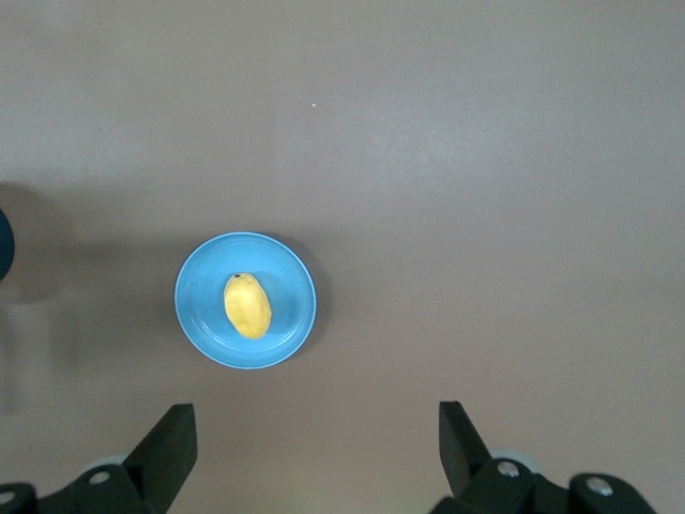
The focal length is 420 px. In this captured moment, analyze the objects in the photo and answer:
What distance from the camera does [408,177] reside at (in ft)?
1.835

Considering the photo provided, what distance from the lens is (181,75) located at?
54.4 centimetres

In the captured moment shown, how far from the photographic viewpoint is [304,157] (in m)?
0.558

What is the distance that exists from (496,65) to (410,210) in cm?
21.5

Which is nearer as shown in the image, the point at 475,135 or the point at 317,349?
the point at 475,135

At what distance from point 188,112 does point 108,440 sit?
510 millimetres

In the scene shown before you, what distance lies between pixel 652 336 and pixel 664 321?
26 millimetres

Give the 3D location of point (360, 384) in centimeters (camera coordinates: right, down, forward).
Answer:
(2.2, 18.6, 61.1)

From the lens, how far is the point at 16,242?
587 millimetres

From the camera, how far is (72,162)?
56.6 centimetres

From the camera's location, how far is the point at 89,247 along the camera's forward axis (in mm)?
587

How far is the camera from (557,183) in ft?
1.824

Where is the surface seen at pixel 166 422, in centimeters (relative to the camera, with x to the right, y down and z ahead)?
(-5.7, 5.3, 13.2)

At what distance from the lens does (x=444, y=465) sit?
0.143 meters

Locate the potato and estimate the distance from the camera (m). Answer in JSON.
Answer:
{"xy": [247, 306], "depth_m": 0.527}

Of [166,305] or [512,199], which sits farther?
[166,305]

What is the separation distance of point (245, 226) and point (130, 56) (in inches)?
10.55

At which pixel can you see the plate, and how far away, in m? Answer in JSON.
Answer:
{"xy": [202, 321], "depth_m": 0.593}
